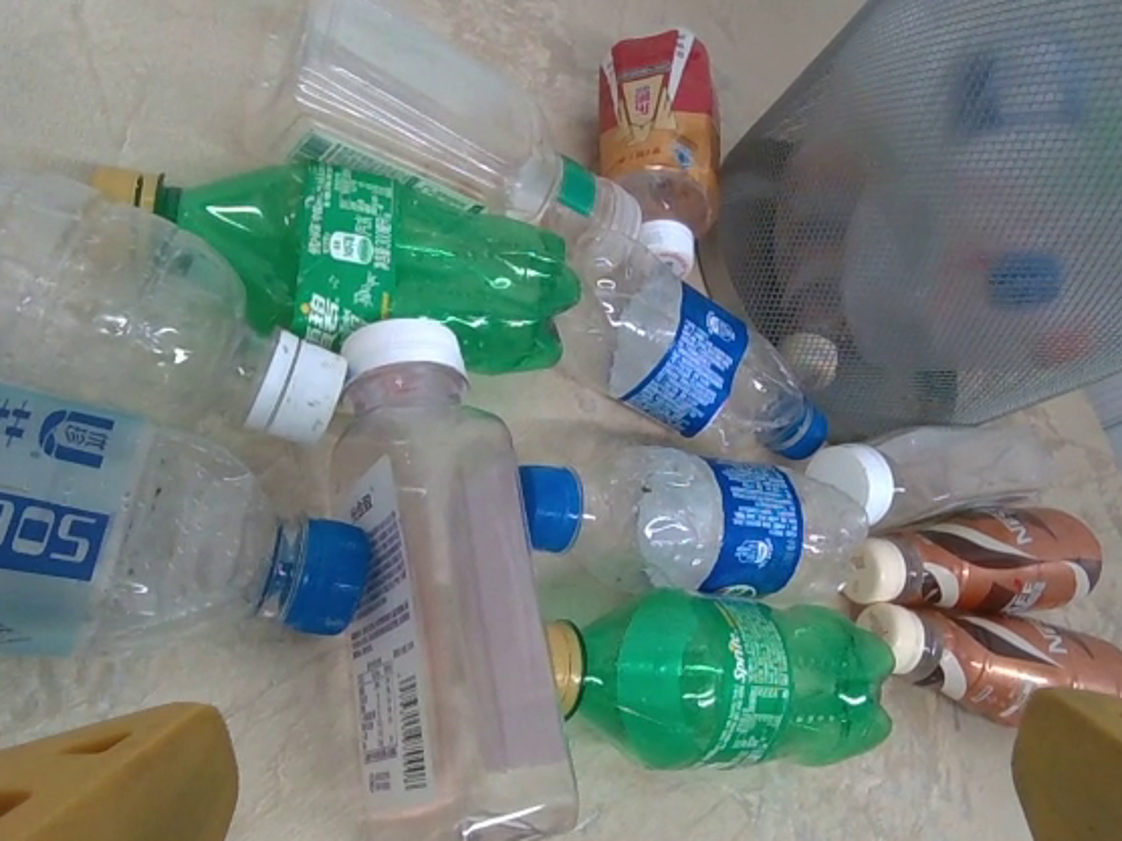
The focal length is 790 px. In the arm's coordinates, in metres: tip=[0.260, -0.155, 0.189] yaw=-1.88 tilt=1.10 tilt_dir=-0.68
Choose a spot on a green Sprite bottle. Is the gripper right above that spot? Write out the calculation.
Green Sprite bottle: at (695, 680)
Spot straight below the gripper: (257, 820)
Error right in the image: about 0.112 m
Error up in the image: about 0.043 m
Image right, in the arm's axes = (cos(yaw), sin(yaw)) = (cos(-1.88), sin(-1.88)) = (-0.304, -0.953)
Image up, in the arm's axes = (-sin(yaw), cos(yaw)) = (0.953, -0.304)
Move = error right * image right + error up * image up = 0.112 * (-0.304, -0.953) + 0.043 * (0.953, -0.304) = (0.007, -0.120) m
Goal = tip + move = (0.260, -0.155) + (0.007, -0.120) = (0.267, -0.275) m
Length of the move = sqrt(0.007^2 + (-0.120)^2) = 0.120 m
Lined up (within 0.02 m)? 0.120 >= 0.02, so no
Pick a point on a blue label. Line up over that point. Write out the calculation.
Blue label: at (683, 392)
Spot straight below the gripper: (257, 820)
Error right in the image: about 0.129 m
Error up in the image: about 0.171 m
Image right, in the arm's axes = (cos(yaw), sin(yaw)) = (cos(-1.88), sin(-1.88)) = (-0.304, -0.953)
Image up, in the arm's axes = (-sin(yaw), cos(yaw)) = (0.953, -0.304)
Move = error right * image right + error up * image up = 0.129 * (-0.304, -0.953) + 0.171 * (0.953, -0.304) = (0.124, -0.175) m
Goal = tip + move = (0.260, -0.155) + (0.124, -0.175) = (0.384, -0.330) m
Length of the move = sqrt(0.124^2 + (-0.175)^2) = 0.214 m
Lined up before the move (within 0.02 m)? 0.214 >= 0.02, so no
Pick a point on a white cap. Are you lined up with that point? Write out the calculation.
White cap: at (297, 398)
Spot straight below the gripper: (257, 820)
Error right in the image: about -0.023 m (as if seen from straight overhead; perspective puts the point's pixel right of the landing spot)
Error up in the image: about 0.106 m
Image right, in the arm's axes = (cos(yaw), sin(yaw)) = (cos(-1.88), sin(-1.88)) = (-0.304, -0.953)
Image up, in the arm's axes = (-sin(yaw), cos(yaw)) = (0.953, -0.304)
Move = error right * image right + error up * image up = -0.023 * (-0.304, -0.953) + 0.106 * (0.953, -0.304) = (0.108, -0.010) m
Goal = tip + move = (0.260, -0.155) + (0.108, -0.010) = (0.368, -0.165) m
Length of the move = sqrt(0.108^2 + (-0.010)^2) = 0.108 m
Lined up (within 0.02 m)? 0.108 >= 0.02, so no
